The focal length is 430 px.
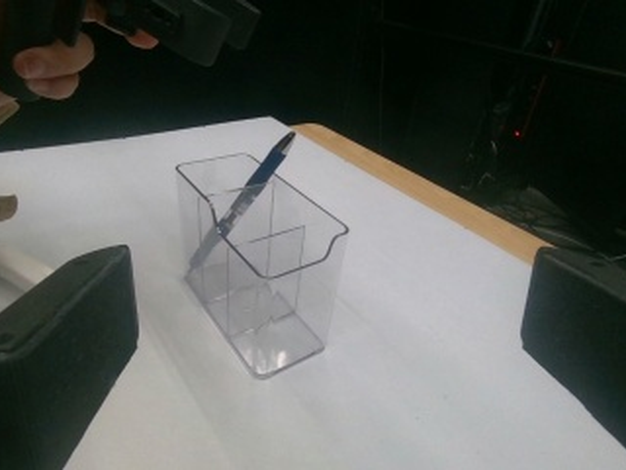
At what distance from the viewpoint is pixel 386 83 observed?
1.615 metres

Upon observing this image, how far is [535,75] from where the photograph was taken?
2021mm

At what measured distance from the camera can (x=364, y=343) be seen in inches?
12.49

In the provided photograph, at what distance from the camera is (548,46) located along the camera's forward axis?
1.950m

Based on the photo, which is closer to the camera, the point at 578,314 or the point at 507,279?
the point at 578,314

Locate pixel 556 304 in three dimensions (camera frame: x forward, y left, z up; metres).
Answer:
(0.083, -0.046, -0.013)

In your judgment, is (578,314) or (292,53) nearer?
(578,314)

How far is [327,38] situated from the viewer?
1.331 meters

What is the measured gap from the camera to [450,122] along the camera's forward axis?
1.641m

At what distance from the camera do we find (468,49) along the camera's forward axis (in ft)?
4.181

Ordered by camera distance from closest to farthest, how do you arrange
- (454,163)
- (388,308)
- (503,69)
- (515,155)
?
(388,308) → (454,163) → (503,69) → (515,155)

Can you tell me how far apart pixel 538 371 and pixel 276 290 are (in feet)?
0.687

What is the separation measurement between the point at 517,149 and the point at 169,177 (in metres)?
2.072

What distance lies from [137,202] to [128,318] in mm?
400

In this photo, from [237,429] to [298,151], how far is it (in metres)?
0.441

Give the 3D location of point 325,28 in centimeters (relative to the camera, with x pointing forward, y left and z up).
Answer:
(130.8, -3.7, 63.4)

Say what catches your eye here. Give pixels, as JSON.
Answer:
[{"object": "clear holder", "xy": [263, 259]}]

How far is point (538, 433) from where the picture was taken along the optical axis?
27.3 centimetres
